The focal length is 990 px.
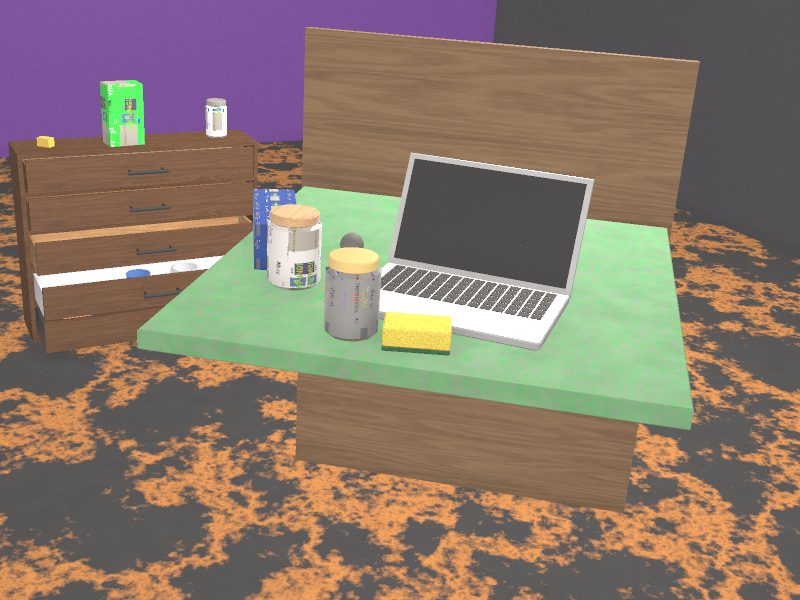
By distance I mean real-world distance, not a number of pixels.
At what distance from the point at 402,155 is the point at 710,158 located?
2.677 metres

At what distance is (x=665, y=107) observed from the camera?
6.108 feet

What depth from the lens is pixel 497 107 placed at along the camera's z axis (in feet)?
6.318

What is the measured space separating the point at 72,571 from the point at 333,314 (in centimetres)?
92.1

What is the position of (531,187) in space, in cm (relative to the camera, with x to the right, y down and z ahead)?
(20.6, -17.6, 155.3)

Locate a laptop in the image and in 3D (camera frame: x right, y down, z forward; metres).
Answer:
(486, 248), at (0.136, -0.081, 1.563)

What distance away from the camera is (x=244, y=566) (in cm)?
193.6

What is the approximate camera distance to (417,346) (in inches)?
51.84

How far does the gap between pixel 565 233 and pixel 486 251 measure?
126 mm

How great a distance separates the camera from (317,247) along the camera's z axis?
4.907 feet

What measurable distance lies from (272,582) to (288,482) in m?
0.350

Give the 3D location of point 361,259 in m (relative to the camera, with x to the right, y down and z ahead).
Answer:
(-0.051, -0.054, 1.317)

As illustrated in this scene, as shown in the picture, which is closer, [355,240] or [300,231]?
[300,231]

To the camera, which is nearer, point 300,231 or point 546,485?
point 300,231

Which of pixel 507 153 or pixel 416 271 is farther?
pixel 507 153

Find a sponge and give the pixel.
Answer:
[417,333]

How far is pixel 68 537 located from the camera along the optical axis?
198.8 cm

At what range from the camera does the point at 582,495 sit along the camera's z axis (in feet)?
7.191

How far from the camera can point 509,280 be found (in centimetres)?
154.8
